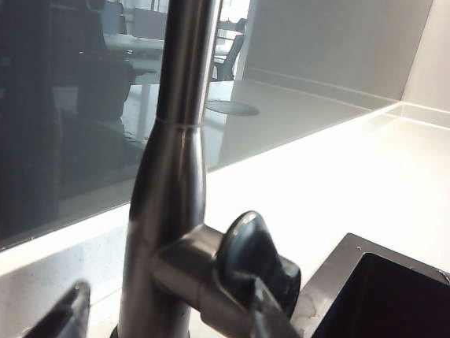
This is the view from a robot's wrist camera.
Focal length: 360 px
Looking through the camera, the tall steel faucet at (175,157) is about 16.4 cm away.
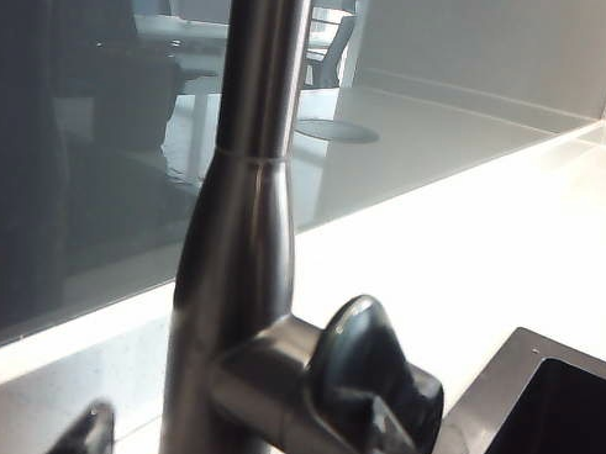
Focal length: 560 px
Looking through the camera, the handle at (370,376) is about 13.5 cm away.
